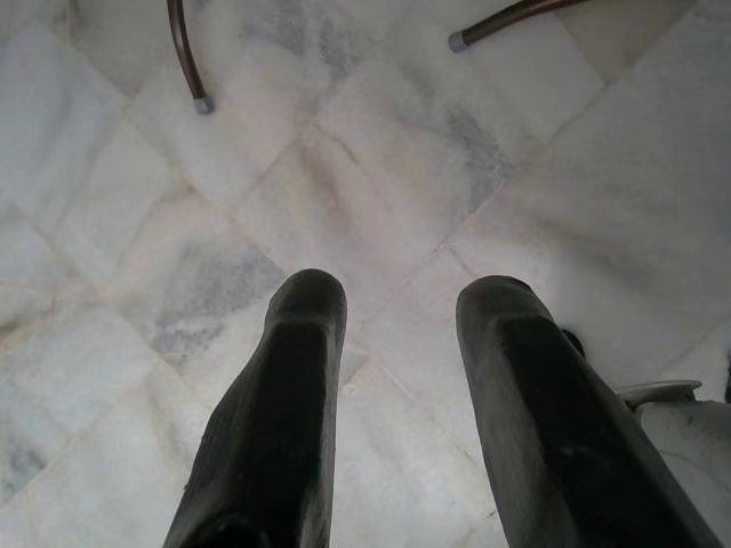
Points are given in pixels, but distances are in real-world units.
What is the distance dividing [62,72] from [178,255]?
0.404 metres

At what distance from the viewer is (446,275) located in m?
0.641

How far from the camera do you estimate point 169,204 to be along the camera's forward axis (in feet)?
2.401

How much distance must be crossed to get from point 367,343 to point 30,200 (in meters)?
0.640

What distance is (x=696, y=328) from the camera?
22.67 inches

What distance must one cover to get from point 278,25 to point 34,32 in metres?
0.480

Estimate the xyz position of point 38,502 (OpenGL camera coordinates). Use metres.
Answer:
(-0.559, -0.391, -0.790)

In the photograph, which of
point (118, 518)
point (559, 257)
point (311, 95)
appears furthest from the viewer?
point (118, 518)

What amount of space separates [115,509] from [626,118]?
37.97 inches

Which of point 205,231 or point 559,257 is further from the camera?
point 205,231

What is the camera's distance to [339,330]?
10.2 cm

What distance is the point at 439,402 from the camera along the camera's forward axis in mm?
642

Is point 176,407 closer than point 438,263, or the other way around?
point 438,263

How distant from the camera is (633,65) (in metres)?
0.596

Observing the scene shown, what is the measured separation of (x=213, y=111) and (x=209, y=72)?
0.205 ft

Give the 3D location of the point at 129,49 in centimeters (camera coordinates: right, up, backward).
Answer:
(-39.2, 36.9, -76.4)

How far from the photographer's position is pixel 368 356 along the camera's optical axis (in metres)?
0.663

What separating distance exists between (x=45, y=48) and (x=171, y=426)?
0.695m

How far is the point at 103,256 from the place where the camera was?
29.98 inches

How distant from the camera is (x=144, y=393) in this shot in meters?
0.745

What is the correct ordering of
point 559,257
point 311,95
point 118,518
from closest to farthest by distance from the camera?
1. point 559,257
2. point 311,95
3. point 118,518

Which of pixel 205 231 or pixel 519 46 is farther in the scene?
pixel 205 231

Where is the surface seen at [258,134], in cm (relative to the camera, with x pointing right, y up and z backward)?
(-16.3, 20.9, -69.9)
